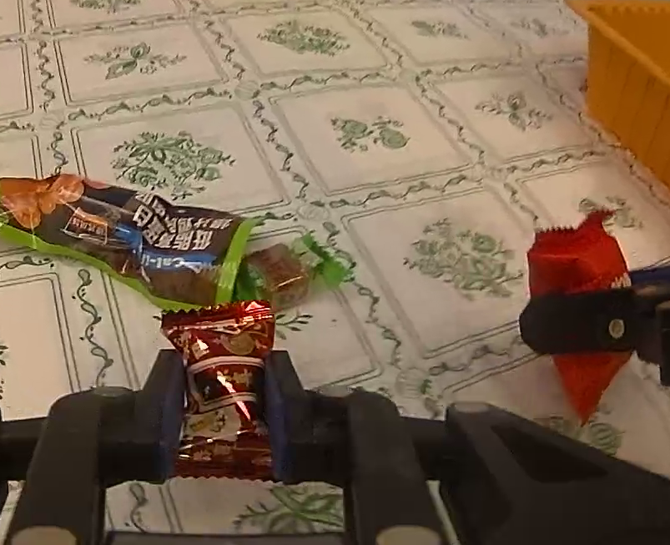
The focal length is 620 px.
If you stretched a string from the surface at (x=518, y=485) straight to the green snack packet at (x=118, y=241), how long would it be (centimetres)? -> 17.4
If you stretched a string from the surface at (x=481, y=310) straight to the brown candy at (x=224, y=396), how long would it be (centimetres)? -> 13.0
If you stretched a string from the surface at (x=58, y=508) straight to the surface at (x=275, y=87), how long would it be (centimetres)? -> 28.1
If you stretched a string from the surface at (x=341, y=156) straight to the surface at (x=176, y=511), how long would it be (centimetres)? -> 18.0
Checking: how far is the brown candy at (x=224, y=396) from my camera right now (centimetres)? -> 14.4
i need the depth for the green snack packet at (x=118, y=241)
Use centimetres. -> 21.1
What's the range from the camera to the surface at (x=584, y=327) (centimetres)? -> 16.9
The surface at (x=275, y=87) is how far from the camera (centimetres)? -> 31.6
